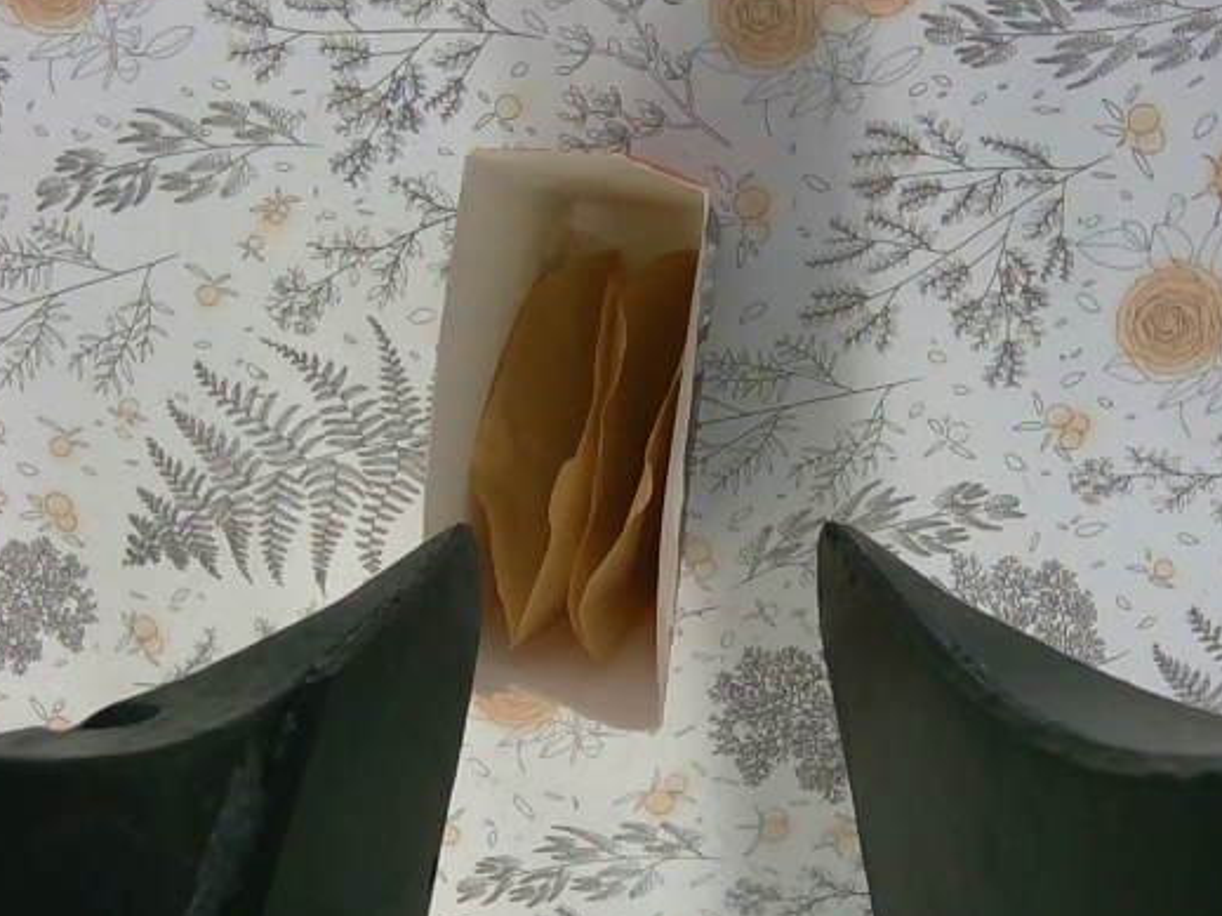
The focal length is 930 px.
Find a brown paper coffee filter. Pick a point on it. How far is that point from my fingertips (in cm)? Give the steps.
Where the fingertips would meet: at (643, 549), depth: about 14.9 cm
Brown paper coffee filter: at (575, 483), depth: about 24.8 cm
Forward = object depth - fingertip depth = 24.8 - 14.9 = 9.9 cm
Right of the fingertips: about -1.9 cm
Down from the fingertips: about -0.5 cm
Total distance = sqrt(forward^2 + right^2 + down^2) = sqrt(9.9^2 + (-1.9)^2 + (-0.5)^2) = 10.1 cm
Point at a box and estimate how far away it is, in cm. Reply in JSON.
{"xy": [533, 208], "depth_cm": 27.6}
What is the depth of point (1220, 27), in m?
0.313
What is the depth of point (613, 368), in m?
0.268
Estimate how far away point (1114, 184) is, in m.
0.324
